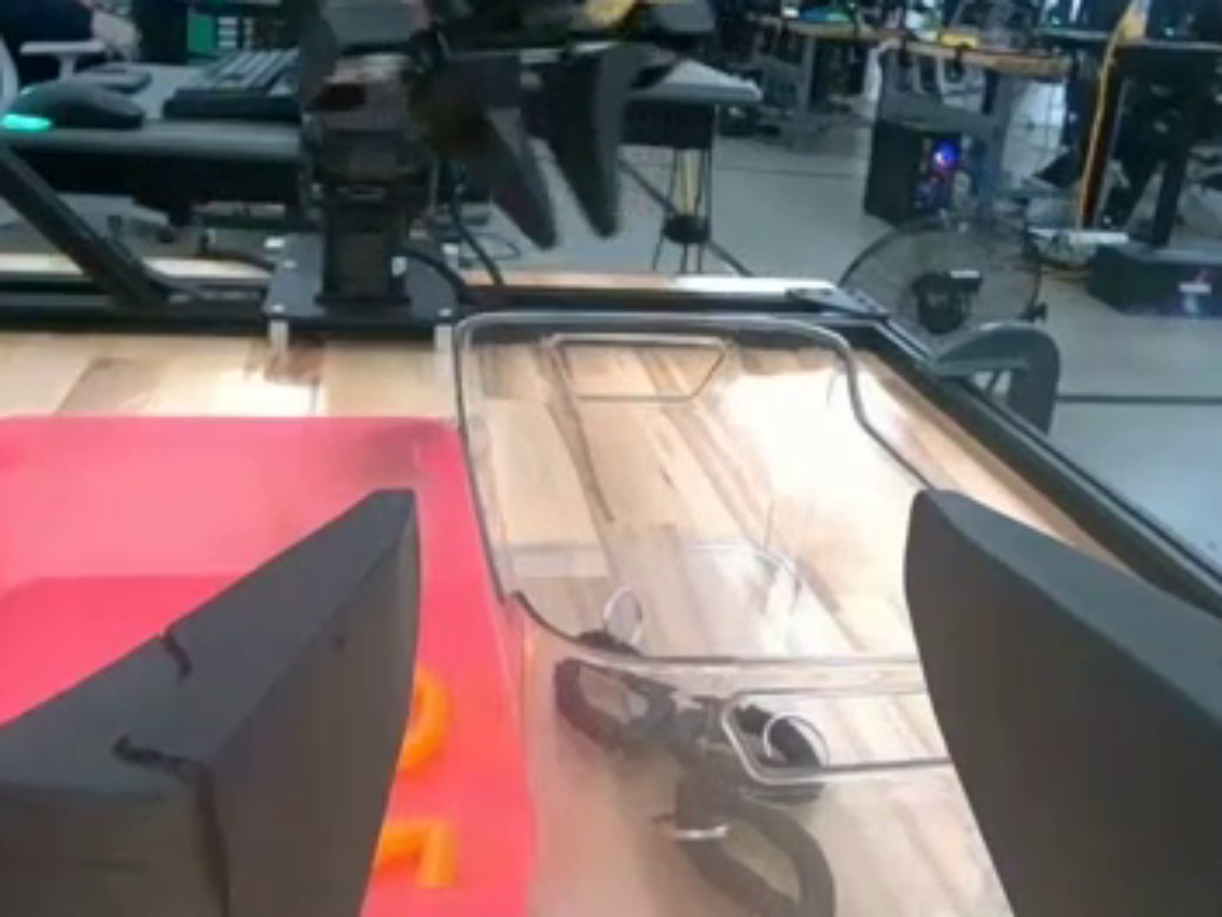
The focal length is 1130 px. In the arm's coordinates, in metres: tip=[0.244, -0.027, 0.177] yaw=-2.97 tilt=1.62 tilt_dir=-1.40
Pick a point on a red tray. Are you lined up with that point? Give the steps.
Red tray: pixel (85, 519)
Spot straight below the gripper: below the image
Offset right in the image ~ -0.187 m
Offset up in the image ~ 0.301 m
Image right, in the arm's axes = (cos(yaw), sin(yaw)) = (cos(-2.97), sin(-2.97)) = (-0.985, -0.171)
Image up, in the arm's axes = (-sin(yaw), cos(yaw)) = (0.171, -0.985)
Move = offset right * image right + offset up * image up = -0.187 * (-0.985, -0.171) + 0.301 * (0.171, -0.985) = (0.236, -0.265) m
Goal = tip + move = (0.244, -0.027) + (0.236, -0.265) = (0.480, -0.292) m
Distance to move = sqrt(0.236**2 + (-0.265)**2) = 0.355 m
Lined up (within 0.02 m)? 0.355 >= 0.02, so no
